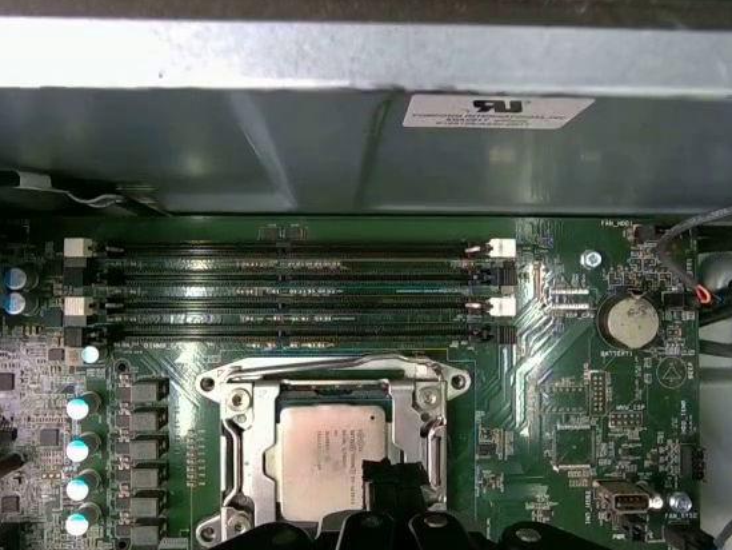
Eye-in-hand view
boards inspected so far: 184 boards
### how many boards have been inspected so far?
184 boards have been inspected so far.

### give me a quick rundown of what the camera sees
A green motherboard sits inside a metal computer case, with a processor in its socket and a row of long memory slots above it. A round coin battery is on the right, and capacitors line the left side. Dark gripper parts reach in from the bottom edge.

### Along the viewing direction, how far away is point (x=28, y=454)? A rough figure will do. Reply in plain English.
That's 19 cm.

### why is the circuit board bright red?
It's not red, it's green.

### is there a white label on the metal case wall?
Yes, near the top.

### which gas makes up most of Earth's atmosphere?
Nitrogen.

